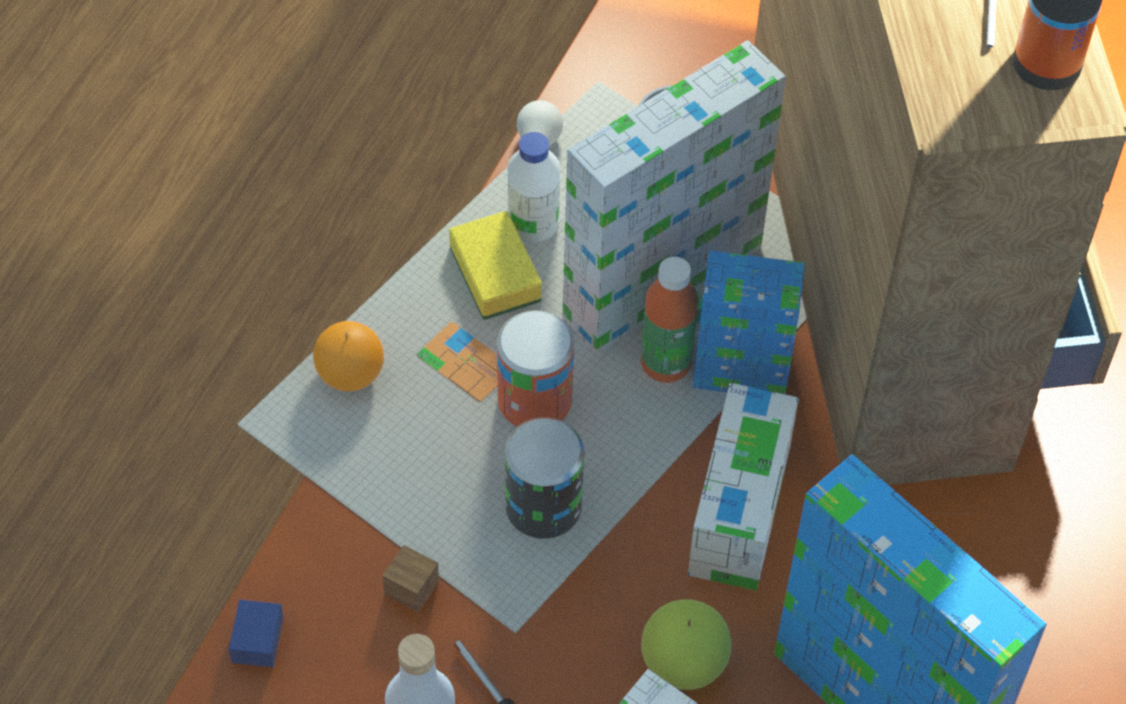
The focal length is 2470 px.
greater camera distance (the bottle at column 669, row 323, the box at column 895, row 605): bottle
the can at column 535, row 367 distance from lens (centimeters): 235
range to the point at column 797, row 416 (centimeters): 245
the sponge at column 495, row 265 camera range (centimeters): 250
